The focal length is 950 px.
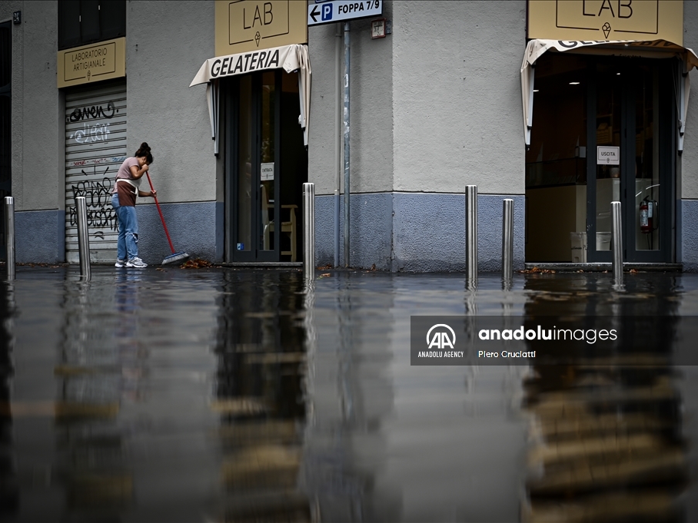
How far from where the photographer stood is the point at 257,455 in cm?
227

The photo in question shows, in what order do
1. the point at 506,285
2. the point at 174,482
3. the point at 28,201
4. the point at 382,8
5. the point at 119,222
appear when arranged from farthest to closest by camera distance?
the point at 28,201, the point at 119,222, the point at 382,8, the point at 506,285, the point at 174,482

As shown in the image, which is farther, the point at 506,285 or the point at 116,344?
the point at 506,285

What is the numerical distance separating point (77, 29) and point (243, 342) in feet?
50.9

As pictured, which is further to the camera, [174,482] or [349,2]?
[349,2]

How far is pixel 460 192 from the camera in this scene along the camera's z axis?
14.1m

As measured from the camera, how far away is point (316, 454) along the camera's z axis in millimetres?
2313

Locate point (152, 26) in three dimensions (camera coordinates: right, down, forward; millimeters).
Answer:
(-3514, -4209, 17055)

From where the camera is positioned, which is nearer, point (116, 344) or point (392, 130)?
point (116, 344)

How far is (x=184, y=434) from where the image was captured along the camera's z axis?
8.31 ft

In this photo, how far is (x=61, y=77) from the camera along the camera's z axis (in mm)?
18826

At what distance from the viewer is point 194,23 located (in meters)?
16.4

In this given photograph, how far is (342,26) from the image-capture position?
47.6 feet

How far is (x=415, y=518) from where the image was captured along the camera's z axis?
183cm

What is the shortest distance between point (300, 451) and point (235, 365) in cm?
159

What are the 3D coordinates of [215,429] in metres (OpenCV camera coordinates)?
(-0.36, 0.46, 2.59)

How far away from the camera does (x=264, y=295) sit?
8385mm

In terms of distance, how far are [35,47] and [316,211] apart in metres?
8.28

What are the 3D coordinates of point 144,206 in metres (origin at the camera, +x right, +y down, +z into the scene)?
(-3.69, -1.00, 17.21)

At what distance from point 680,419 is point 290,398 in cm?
120

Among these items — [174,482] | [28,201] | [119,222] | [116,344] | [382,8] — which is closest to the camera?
[174,482]

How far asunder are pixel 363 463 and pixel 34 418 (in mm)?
1053

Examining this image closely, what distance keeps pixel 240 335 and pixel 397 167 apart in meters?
9.03
